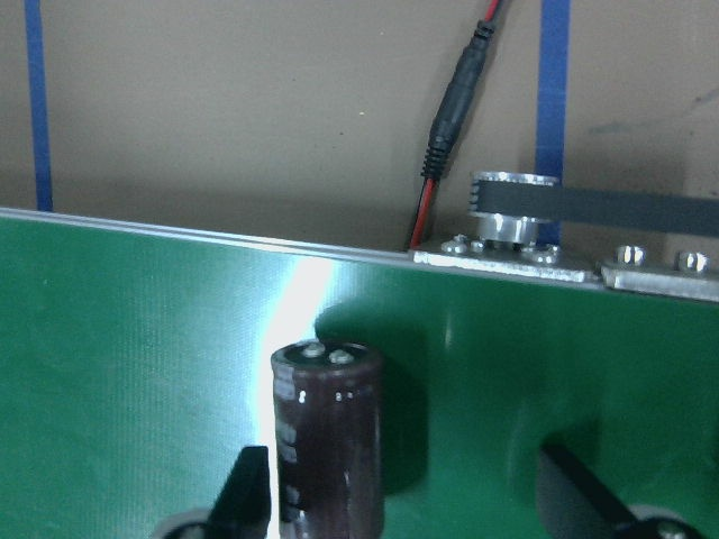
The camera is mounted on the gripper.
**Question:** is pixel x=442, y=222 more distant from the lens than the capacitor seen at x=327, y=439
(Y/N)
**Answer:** Y

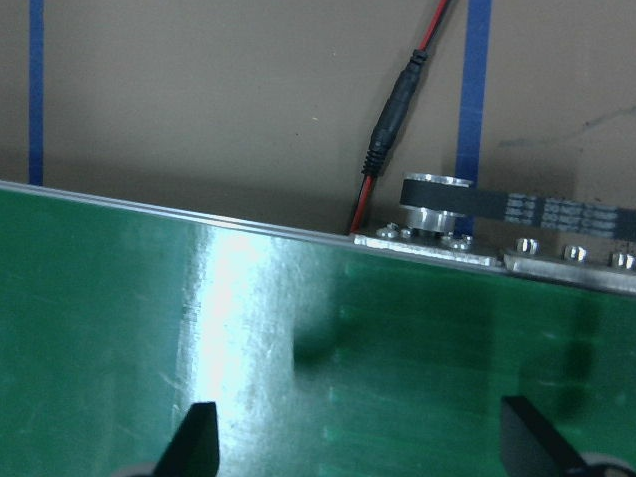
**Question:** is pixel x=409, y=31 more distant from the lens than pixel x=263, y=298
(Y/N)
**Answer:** Y

